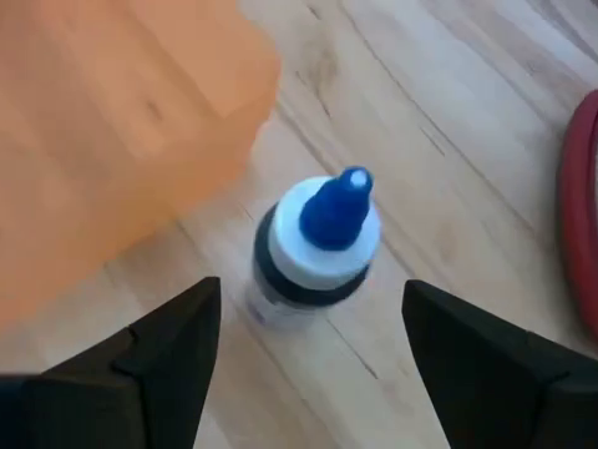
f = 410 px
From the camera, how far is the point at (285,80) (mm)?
229 mm.
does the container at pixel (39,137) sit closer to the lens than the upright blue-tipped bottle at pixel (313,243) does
No.
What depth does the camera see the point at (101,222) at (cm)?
18.5 cm.
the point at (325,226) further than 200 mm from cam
No.
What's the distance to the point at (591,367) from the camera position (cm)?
6.3 cm.
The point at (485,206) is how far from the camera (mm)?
221 mm.
